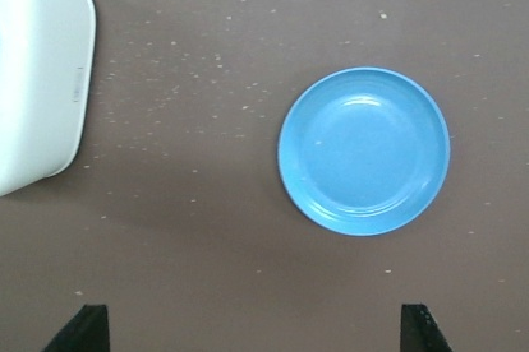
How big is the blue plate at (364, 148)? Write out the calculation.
Physical span ~ 19.8 cm
Edge pixels: (279, 151), (449, 151)
Apparent span = 449 - 279 = 170 px
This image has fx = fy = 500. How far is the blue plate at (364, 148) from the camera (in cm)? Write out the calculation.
Depth = focal length * physical span / apparent span = 500 * 19.8 / 170 = 58.2 cm
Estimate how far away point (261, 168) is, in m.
0.595
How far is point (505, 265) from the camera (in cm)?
62.3
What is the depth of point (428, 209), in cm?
61.0
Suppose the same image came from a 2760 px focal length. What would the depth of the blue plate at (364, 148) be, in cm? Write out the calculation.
Depth = focal length * physical span / apparent span = 2760 * 19.8 / 170 = 321.5 cm
